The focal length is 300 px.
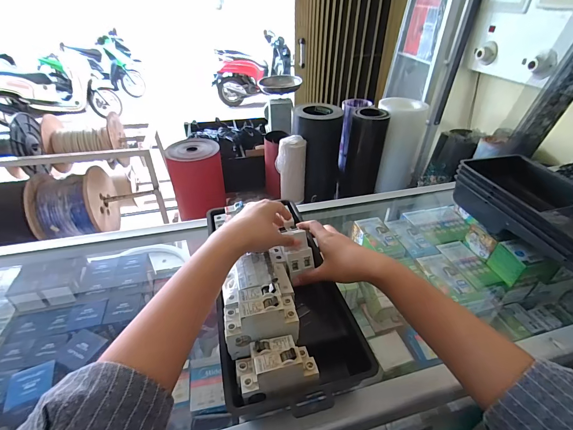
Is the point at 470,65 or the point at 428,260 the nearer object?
the point at 428,260

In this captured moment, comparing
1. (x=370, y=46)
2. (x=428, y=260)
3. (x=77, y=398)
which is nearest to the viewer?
(x=77, y=398)

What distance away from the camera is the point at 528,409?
236 millimetres

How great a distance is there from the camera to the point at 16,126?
1.296 m

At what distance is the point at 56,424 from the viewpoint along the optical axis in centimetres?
18.2

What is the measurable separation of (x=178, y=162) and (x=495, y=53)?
1622 mm

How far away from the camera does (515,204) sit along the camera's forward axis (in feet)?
1.631

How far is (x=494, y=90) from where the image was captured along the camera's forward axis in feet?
5.020

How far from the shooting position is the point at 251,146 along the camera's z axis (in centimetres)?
176.0

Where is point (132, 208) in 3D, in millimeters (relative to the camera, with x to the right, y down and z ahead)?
(-1087, -48, 2102)

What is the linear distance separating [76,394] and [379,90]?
109.90 inches

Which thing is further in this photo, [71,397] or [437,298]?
[437,298]

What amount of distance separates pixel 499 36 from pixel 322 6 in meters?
1.152

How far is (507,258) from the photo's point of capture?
540 millimetres

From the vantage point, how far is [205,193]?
1.455m

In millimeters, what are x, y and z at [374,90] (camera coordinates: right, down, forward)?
(759, -1073, 2550)

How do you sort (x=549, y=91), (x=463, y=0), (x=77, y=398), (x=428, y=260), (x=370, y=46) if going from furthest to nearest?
(x=370, y=46) > (x=463, y=0) > (x=549, y=91) > (x=428, y=260) > (x=77, y=398)

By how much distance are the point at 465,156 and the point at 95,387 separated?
4.256 ft

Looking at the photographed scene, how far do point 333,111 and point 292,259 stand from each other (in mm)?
1160

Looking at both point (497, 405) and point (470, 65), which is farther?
point (470, 65)

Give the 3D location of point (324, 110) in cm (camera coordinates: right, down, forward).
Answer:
(18.3, -50.3, 142.6)

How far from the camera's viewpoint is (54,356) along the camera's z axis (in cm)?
42.9

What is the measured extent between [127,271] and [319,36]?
2.210 meters
